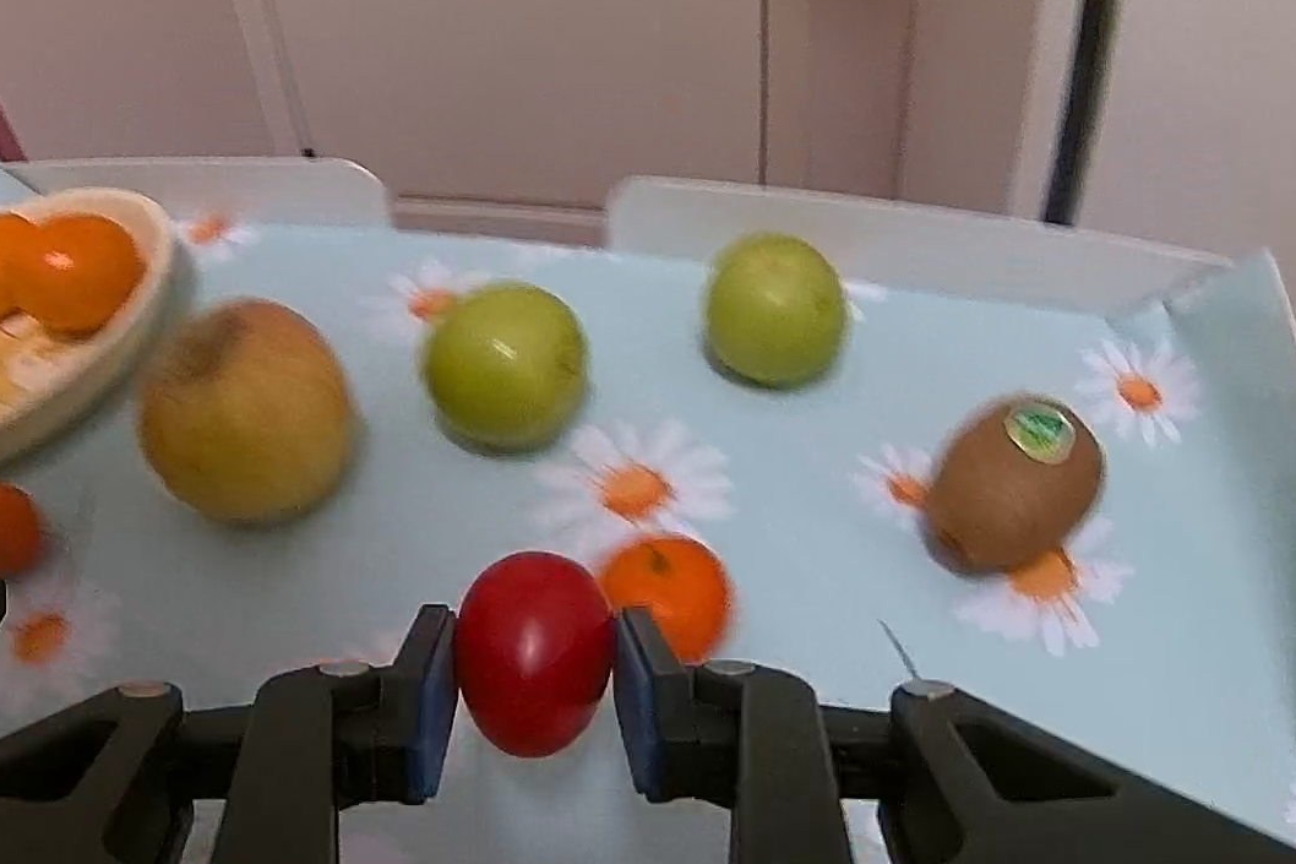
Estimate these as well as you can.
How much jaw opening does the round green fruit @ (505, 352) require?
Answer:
5.3 centimetres, roughly.
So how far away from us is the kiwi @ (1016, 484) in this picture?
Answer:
Approximately 23.7 centimetres.
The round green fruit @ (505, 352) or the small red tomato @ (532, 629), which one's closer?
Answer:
Should be the small red tomato.
